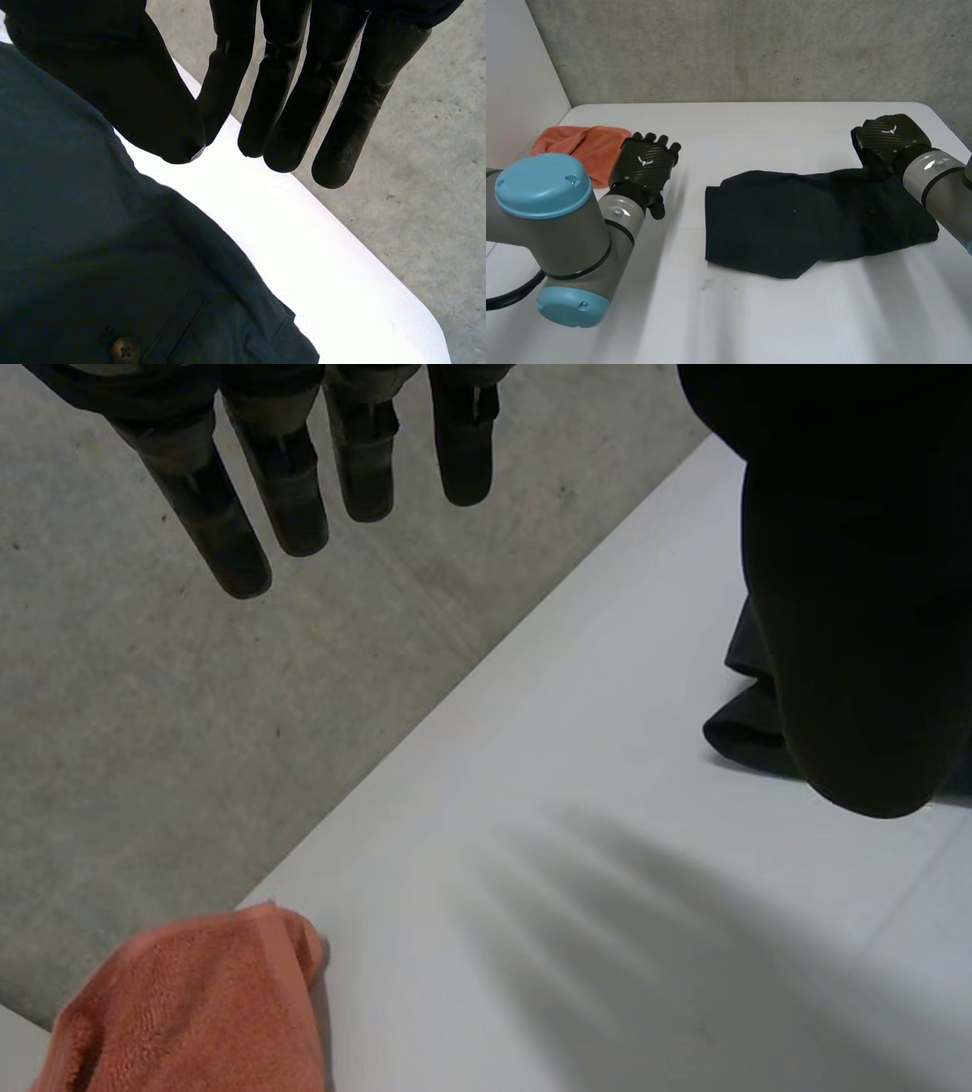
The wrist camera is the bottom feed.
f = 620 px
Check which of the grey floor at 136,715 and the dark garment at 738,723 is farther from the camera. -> grey floor
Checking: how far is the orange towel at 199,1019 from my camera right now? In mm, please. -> 301
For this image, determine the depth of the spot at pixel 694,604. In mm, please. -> 430
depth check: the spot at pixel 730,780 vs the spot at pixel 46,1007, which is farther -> spot at pixel 46,1007
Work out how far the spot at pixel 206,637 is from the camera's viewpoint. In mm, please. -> 602
